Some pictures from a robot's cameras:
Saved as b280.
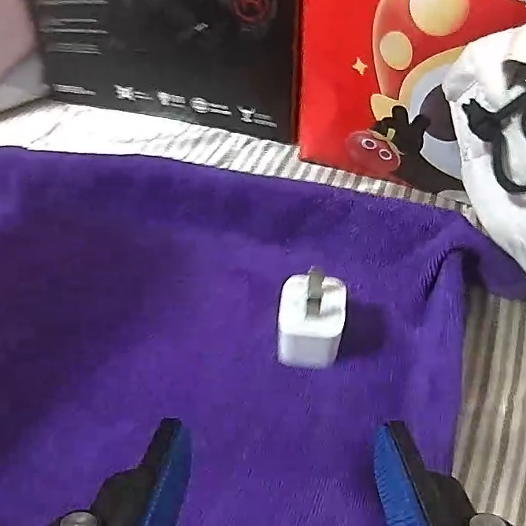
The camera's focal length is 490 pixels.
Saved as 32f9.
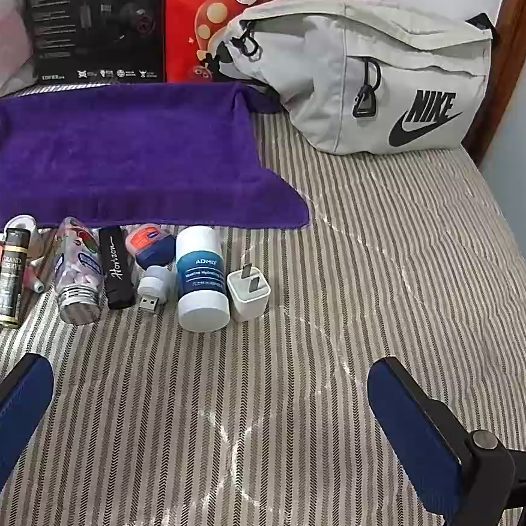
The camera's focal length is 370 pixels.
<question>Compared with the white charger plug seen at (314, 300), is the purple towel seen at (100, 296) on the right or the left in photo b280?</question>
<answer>left</answer>
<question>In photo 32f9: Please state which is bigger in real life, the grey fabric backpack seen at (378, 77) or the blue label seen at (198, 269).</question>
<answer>the grey fabric backpack</answer>
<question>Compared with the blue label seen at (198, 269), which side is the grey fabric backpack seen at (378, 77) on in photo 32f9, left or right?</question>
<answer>right</answer>
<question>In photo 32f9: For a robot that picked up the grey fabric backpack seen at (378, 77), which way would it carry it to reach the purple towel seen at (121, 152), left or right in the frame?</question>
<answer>left</answer>
